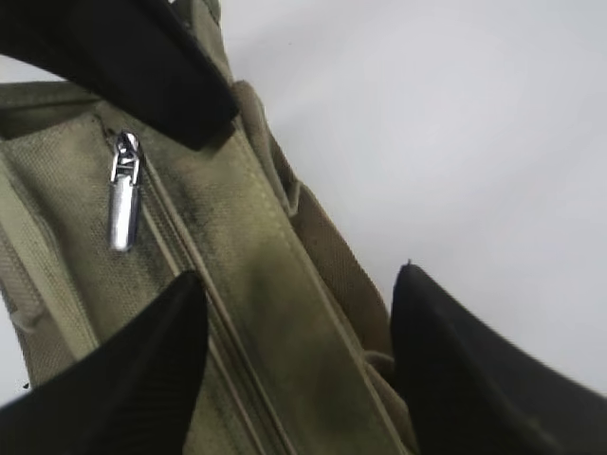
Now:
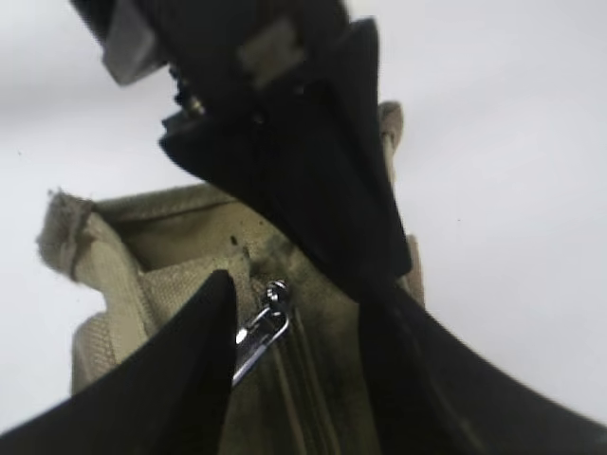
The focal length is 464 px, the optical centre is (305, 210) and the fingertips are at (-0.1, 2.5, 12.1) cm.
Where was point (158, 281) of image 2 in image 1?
[18, 146]
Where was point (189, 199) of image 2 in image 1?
[56, 93]
